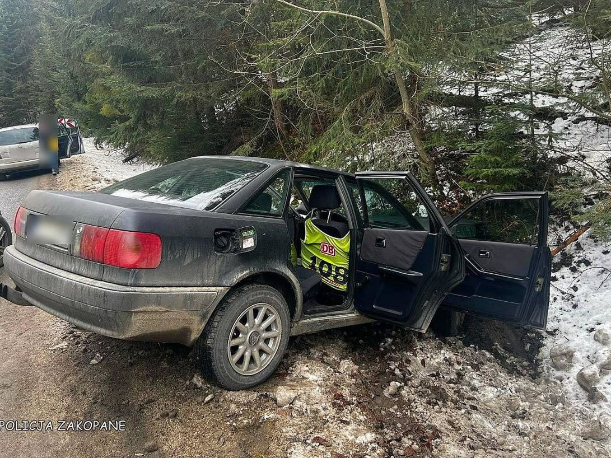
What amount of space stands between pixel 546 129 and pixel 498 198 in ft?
13.6

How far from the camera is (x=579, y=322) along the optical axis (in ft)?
15.4

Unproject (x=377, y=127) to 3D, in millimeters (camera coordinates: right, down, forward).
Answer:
(1171, -1644, 6974)

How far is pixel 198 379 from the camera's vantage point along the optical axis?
3176 millimetres

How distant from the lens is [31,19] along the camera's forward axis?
41093 millimetres

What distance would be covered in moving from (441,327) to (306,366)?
175 cm

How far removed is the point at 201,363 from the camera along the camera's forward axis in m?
2.86

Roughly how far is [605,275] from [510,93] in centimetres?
285

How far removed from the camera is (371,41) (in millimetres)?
6632

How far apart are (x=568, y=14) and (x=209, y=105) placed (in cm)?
774

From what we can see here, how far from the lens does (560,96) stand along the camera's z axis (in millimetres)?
5510

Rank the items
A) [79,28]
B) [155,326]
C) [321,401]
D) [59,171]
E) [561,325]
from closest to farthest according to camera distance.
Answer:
1. [155,326]
2. [321,401]
3. [561,325]
4. [79,28]
5. [59,171]

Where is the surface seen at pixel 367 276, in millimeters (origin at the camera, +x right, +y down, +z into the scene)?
(546, 419, 3752)

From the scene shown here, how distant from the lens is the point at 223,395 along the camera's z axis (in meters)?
3.01

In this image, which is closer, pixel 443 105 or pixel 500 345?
pixel 500 345

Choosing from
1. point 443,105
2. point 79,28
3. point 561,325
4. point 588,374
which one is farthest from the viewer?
point 79,28

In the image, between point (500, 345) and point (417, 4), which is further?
point (417, 4)

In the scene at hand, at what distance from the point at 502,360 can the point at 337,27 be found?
18.2 ft

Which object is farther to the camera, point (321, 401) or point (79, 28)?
point (79, 28)

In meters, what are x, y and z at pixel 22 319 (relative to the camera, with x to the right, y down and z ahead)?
(-2.77, 0.89, 4.34)

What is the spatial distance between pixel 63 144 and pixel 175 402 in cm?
1423

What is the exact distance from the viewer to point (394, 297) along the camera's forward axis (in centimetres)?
368

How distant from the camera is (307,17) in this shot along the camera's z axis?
6.82m
